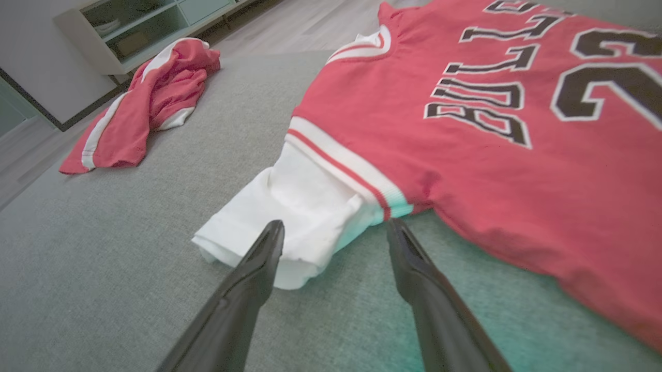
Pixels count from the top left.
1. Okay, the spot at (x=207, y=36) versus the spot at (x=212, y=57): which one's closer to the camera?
The spot at (x=212, y=57) is closest.
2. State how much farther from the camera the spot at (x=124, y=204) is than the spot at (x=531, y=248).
11.9 centimeters.
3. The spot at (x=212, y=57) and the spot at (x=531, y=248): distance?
Roughly 43.6 centimeters.
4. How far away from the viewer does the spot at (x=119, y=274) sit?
I'd estimate 17.3 centimeters.
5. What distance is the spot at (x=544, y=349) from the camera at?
8.8 centimeters, roughly.
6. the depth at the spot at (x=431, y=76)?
The spot at (x=431, y=76) sits about 19.9 centimeters away.
